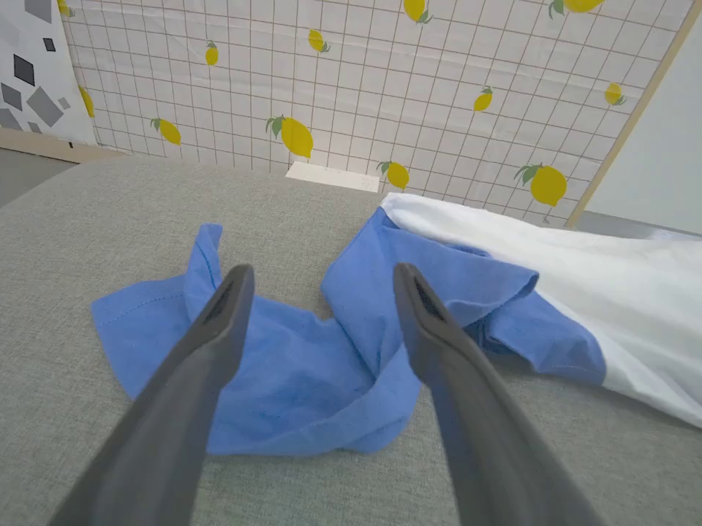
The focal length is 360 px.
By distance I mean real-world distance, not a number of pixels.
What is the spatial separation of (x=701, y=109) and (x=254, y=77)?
3.493 ft

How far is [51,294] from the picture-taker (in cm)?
20.8

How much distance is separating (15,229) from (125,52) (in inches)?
29.05

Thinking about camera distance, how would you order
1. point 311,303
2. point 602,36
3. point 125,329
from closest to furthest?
point 125,329 → point 311,303 → point 602,36

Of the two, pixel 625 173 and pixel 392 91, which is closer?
pixel 392 91

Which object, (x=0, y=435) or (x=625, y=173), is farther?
(x=625, y=173)

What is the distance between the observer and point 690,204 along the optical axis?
1.045 m

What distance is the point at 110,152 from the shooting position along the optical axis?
3.032 ft

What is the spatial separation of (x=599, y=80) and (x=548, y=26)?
0.491ft

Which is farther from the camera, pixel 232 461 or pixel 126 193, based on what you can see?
pixel 126 193

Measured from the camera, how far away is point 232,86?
788mm

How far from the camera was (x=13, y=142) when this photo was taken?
3.144ft

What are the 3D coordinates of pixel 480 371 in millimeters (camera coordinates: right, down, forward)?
(27, 23, 79)

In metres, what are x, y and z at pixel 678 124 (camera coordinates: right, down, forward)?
(0.803, -0.340, 0.922)

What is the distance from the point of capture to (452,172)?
0.869 m

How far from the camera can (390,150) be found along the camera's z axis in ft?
2.783

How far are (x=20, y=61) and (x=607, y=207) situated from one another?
1648mm

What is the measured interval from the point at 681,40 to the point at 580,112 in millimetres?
190

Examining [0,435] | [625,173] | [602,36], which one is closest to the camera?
[0,435]

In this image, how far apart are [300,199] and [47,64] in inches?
37.60

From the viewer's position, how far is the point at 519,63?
0.712 m

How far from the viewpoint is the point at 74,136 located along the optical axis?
0.918 m

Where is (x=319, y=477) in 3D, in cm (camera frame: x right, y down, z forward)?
(-1.4, 9.5, 16.0)
